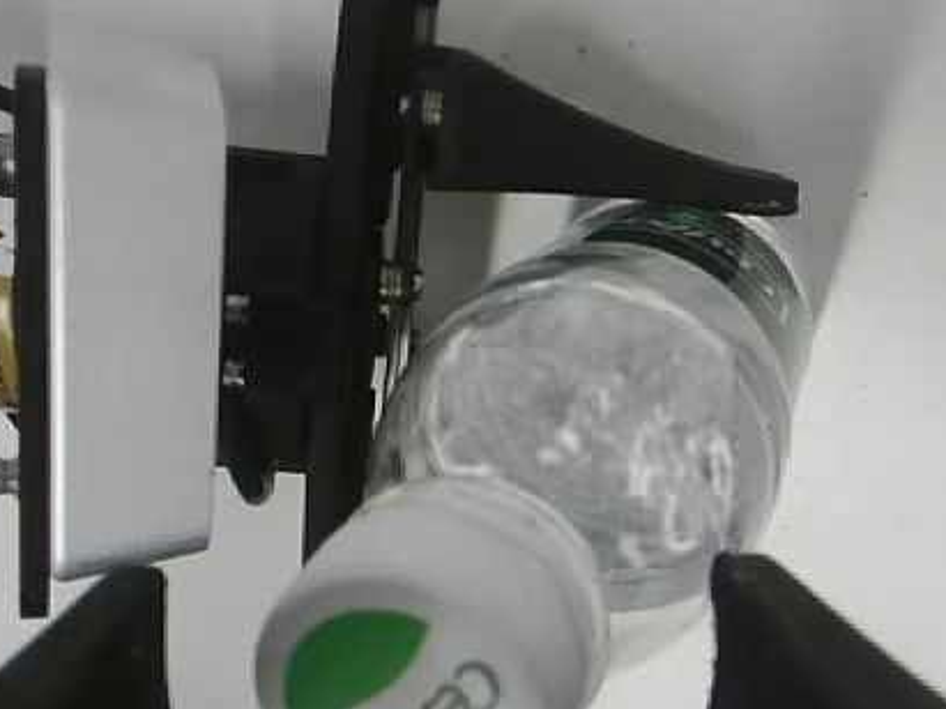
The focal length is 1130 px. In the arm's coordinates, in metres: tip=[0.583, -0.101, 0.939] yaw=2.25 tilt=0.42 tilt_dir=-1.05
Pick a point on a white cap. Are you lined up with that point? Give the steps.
White cap: at (431, 659)
Going straight down, the gripper lands at: (438, 652)
Gap right in the picture ≈ 0.006 m
Gap up in the picture ≈ 0.009 m
Picture right, in the arm's axes = (cos(yaw), sin(yaw)) = (cos(2.25), sin(2.25)) = (-0.628, 0.778)
Picture up, in the arm's axes = (-sin(yaw), cos(yaw)) = (-0.778, -0.628)
Move = gap right · picture right + gap up · picture up = 0.006 · (-0.628, 0.778) + 0.009 · (-0.778, -0.628) = (-0.011, -0.001) m
Target = tip + move = (0.583, -0.101) + (-0.011, -0.001) = (0.572, -0.102) m
Distance to move = √((-0.011)² + (-0.001)²) = 0.011 m
Lined up (within 0.02 m)? 0.011 < 0.02, so yes
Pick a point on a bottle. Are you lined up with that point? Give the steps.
Bottle: at (578, 440)
Going straight down, the gripper lands at: (438, 652)
Gap right in the picture ≈ 0.006 m
Gap up in the picture ≈ 0.012 m
Picture right, in the arm's axes = (cos(yaw), sin(yaw)) = (cos(2.25), sin(2.25)) = (-0.628, 0.778)
Picture up, in the arm's axes = (-sin(yaw), cos(yaw)) = (-0.778, -0.628)
Move = gap right · picture right + gap up · picture up = 0.006 · (-0.628, 0.778) + 0.012 · (-0.778, -0.628) = (-0.013, -0.003) m
Target = tip + move = (0.583, -0.101) + (-0.013, -0.003) = (0.570, -0.104) m
Distance to move = √((-0.013)² + (-0.003)²) = 0.013 m
Lined up (within 0.02 m)? 0.013 < 0.02, so yes
